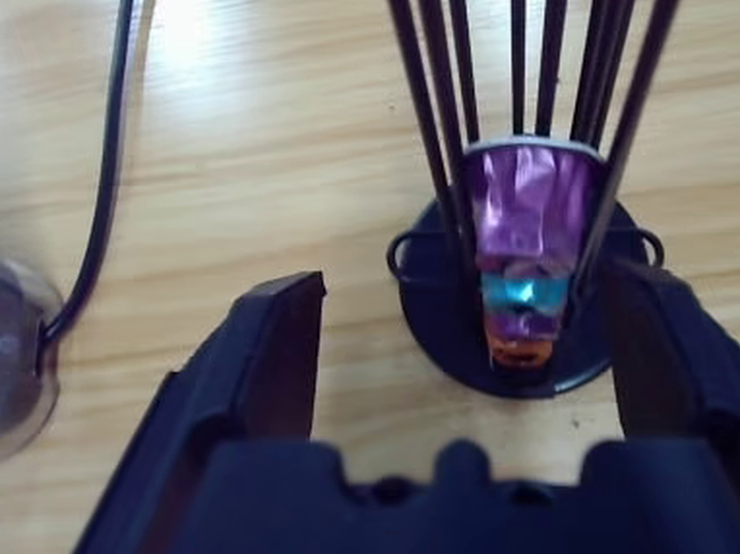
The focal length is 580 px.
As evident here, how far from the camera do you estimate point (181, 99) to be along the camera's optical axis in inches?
13.05

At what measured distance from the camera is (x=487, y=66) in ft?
0.978

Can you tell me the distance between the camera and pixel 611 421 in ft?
0.740

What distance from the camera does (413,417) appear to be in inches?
9.66

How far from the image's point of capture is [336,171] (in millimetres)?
296

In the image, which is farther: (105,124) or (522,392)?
(105,124)

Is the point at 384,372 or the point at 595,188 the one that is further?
the point at 384,372

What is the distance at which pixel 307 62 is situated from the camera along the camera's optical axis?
0.323 meters

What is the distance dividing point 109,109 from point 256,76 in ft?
0.258

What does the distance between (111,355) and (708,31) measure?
33.2 cm

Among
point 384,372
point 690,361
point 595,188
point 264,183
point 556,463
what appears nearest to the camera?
point 690,361

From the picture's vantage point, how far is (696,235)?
24.3 centimetres

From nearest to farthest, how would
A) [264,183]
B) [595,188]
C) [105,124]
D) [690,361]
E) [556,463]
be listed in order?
[690,361] → [595,188] → [556,463] → [264,183] → [105,124]

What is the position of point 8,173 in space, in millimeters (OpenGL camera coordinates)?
(-188, 54, -338)

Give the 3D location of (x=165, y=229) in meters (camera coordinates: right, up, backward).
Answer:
(-0.100, 0.023, -0.305)

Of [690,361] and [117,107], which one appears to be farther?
[117,107]

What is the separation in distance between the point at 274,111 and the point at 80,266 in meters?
0.123

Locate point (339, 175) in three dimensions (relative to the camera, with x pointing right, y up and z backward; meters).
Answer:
(-0.014, 0.050, -0.295)

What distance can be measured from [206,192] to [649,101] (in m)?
0.226

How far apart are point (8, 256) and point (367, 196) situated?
7.22 inches

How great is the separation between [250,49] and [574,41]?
174 millimetres

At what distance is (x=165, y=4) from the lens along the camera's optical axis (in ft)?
1.173

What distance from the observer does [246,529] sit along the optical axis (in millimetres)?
53
